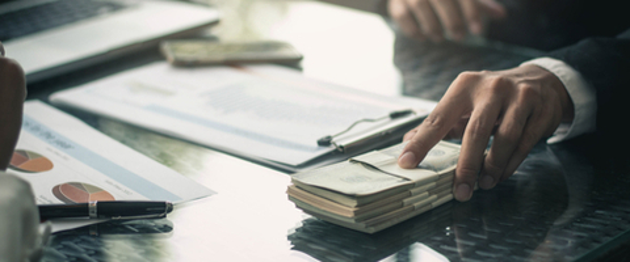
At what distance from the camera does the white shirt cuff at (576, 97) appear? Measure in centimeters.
69.6 centimeters
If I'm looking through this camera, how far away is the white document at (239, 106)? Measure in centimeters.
76.7 centimeters
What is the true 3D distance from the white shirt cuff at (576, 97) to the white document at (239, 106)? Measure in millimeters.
285 millimeters
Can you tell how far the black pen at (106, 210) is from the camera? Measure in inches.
22.1 inches
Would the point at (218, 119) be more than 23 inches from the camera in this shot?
yes
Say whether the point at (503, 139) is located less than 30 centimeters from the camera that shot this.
no
